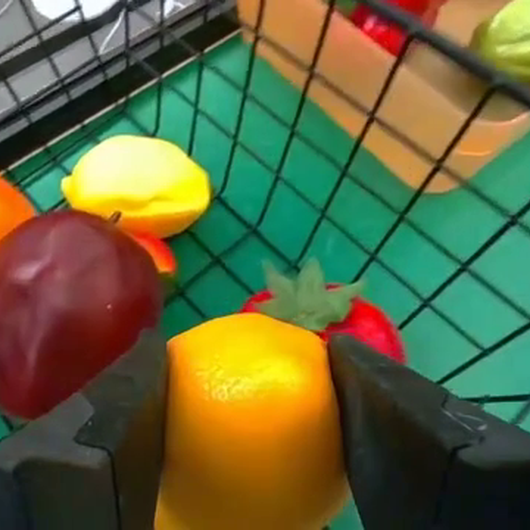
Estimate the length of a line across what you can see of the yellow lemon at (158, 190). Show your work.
Actual size ~ 6.1 cm
Opposite edges: (82, 159), (206, 210)
Size in pixels = sqrt((206 - 82)**2 + (210 - 159)**2) = 134 px
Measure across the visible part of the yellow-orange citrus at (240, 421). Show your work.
Actual size ~ 3.3 cm
Opposite edges: (167, 421), (339, 421)
Size in pixels = 339 - 167 = 172 px
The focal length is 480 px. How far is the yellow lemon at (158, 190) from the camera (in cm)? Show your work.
Distance = focal length * actual size / size in pixels = 480 * 6.1 / 134 = 21.9 cm
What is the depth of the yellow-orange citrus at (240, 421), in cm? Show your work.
Distance = focal length * actual size / size in pixels = 480 * 3.3 / 172 = 9.2 cm
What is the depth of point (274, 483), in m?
0.086
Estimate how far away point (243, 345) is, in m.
0.095
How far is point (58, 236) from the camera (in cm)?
16.4
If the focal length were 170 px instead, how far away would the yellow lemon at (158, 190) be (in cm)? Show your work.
Distance = focal length * actual size / size in pixels = 170 * 6.1 / 134 = 7.7 cm
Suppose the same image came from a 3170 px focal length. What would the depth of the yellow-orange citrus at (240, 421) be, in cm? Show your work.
Distance = focal length * actual size / size in pixels = 3170 * 3.3 / 172 = 60.8 cm
